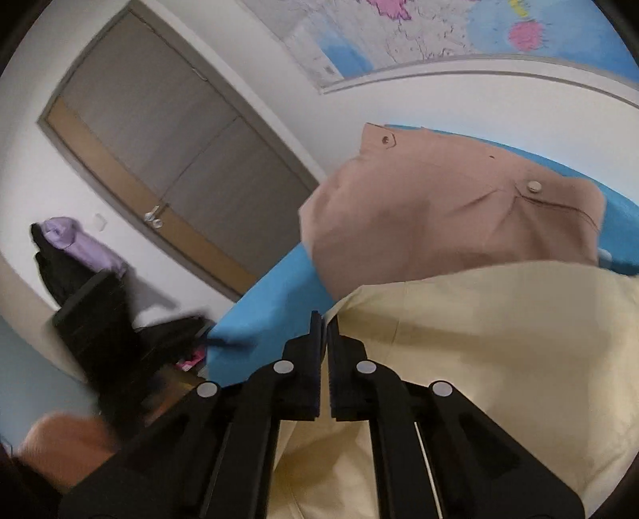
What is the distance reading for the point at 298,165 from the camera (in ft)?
4.20

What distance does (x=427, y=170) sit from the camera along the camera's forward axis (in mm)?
260

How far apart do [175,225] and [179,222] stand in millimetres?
29

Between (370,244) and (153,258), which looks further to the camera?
(153,258)

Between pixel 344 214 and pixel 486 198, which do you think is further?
pixel 344 214

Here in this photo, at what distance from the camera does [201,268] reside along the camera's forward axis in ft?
4.47

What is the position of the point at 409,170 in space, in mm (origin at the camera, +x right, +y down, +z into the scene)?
(114, -113, 281)

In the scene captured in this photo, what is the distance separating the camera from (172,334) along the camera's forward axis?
6.64 inches

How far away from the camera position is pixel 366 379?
70mm

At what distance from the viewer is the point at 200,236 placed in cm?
127.1

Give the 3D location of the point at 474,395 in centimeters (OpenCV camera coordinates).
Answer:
(11.0, 9.6, 12.9)

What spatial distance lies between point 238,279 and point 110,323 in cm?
138.9

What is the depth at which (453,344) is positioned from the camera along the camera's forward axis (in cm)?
13.7

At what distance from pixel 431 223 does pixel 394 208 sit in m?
0.06

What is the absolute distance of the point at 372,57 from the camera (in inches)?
10.18

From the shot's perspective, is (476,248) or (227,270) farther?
(227,270)

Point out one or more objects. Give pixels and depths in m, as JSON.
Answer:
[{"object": "grey door", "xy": [160, 159], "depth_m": 0.999}, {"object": "white wall", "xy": [279, 131], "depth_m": 1.124}]

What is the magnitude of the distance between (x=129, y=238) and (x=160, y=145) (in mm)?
550
